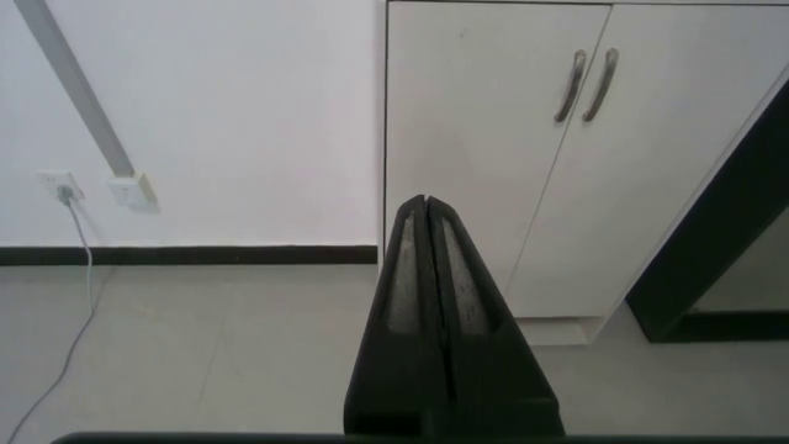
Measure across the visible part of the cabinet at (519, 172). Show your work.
True size ~ 55.2 cm
Opposite edges: (385, 171), (711, 174)
Apparent size = sqrt((711 - 385)**2 + (174 - 171)**2) = 326 px
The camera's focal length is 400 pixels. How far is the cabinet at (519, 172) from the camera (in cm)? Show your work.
Depth = focal length * true size / apparent size = 400 * 55.2 / 326 = 67.7 cm
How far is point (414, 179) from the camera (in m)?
0.65
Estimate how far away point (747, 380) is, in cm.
105.6
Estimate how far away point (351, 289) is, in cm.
120.3
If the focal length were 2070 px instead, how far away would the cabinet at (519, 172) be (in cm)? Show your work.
Depth = focal length * true size / apparent size = 2070 * 55.2 / 326 = 350.5 cm
